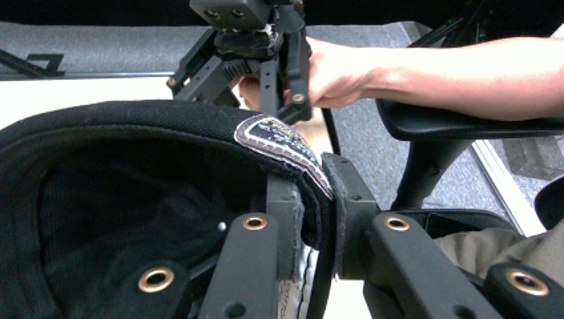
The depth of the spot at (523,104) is 0.29 meters.
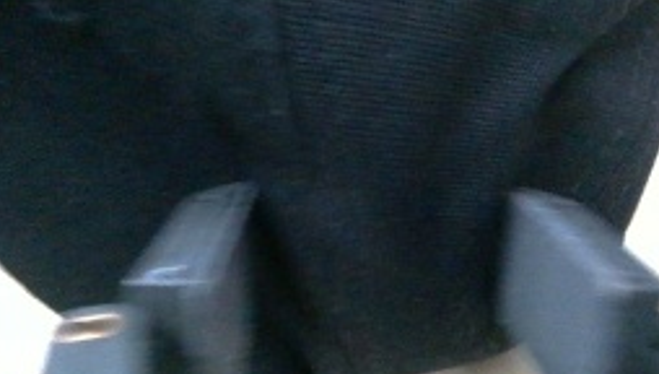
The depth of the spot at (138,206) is 0.10 meters.
